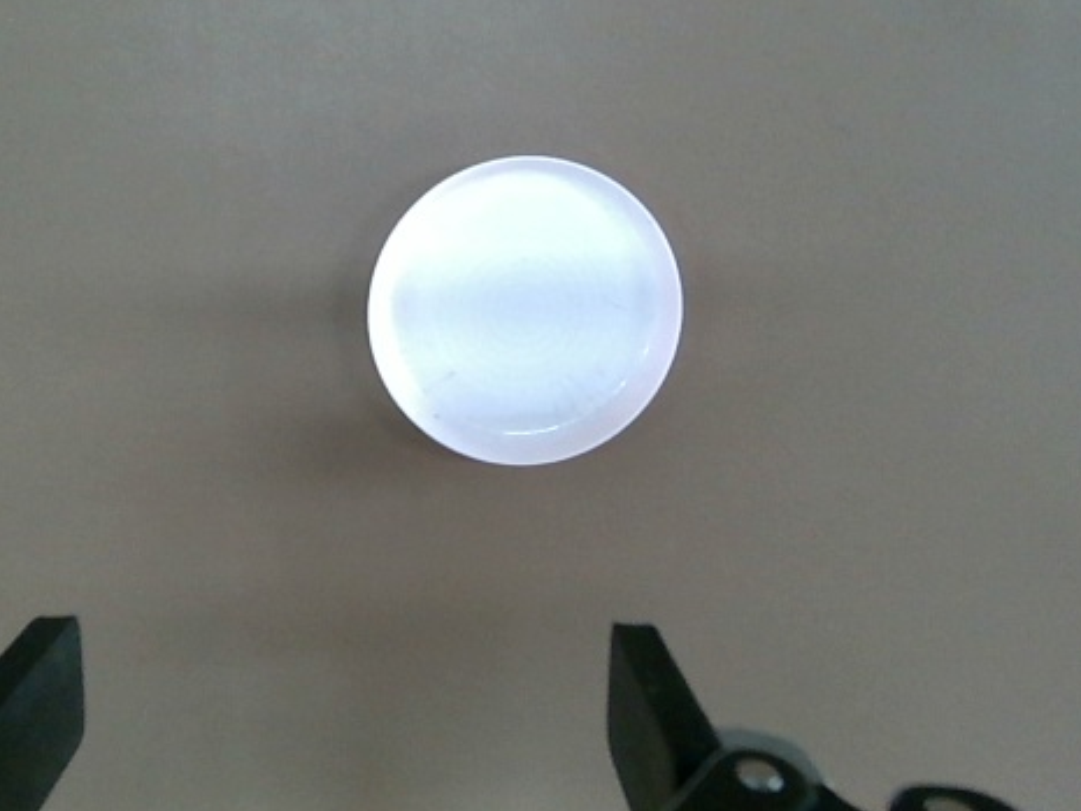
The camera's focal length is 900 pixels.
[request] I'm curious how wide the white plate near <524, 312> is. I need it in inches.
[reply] About 7.3 inches.
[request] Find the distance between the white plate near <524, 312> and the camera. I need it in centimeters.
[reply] I'd estimate 54.4 centimeters.
